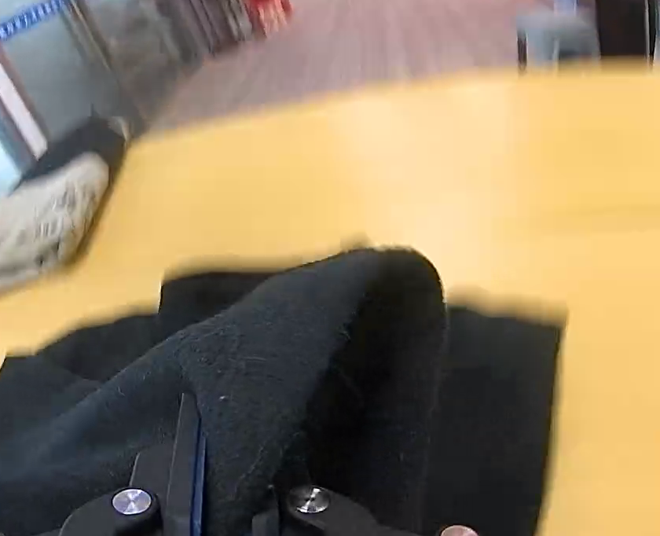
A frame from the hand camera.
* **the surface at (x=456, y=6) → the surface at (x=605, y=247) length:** 422.2 centimetres.
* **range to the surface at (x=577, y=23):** 168.0 centimetres.
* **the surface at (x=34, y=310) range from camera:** 52.5 centimetres.
